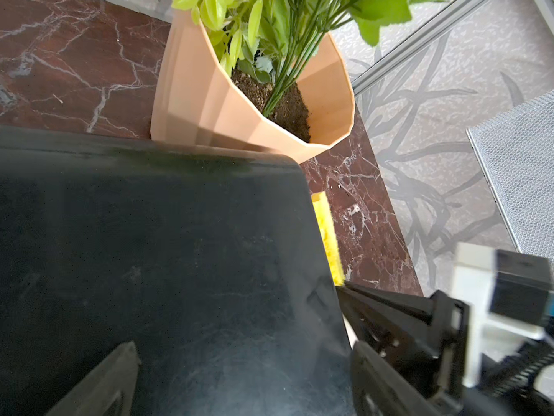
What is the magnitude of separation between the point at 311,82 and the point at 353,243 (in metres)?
0.331

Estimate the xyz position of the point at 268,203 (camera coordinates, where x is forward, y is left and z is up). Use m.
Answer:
(0.167, 0.007, 0.003)

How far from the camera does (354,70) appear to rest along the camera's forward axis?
0.778m

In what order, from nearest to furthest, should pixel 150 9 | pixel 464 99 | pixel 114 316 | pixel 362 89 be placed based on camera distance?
pixel 114 316
pixel 150 9
pixel 464 99
pixel 362 89

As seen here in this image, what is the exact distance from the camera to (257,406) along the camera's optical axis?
0.123 meters

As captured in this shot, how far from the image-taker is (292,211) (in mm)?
180

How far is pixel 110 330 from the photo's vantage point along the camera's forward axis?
0.292ft

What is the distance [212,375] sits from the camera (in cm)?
11.2

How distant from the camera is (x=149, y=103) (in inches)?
13.00

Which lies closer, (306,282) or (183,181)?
(183,181)

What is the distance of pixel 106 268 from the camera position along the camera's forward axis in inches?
3.69

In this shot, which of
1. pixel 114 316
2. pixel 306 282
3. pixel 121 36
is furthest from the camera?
pixel 121 36

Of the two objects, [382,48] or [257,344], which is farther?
[382,48]

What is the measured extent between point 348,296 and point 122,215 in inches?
8.54

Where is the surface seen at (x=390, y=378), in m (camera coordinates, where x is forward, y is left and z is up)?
(0.079, -0.032, -0.045)

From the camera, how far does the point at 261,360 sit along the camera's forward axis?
0.131 meters

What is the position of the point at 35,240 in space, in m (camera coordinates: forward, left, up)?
(0.081, 0.086, -0.011)

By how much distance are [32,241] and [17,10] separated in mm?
343

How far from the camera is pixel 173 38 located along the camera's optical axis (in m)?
0.210

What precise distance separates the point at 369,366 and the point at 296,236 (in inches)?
3.83

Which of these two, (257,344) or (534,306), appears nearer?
(257,344)

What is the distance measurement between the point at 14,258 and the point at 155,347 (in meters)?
0.059

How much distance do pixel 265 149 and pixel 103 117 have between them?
0.216 metres
